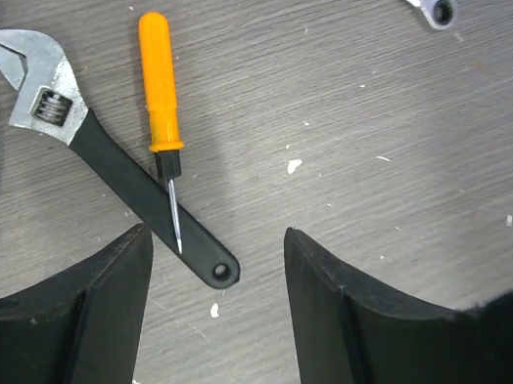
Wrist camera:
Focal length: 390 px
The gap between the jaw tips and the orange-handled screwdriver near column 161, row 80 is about 0.097 metres.
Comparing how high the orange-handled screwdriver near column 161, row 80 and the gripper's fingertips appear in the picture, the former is higher.
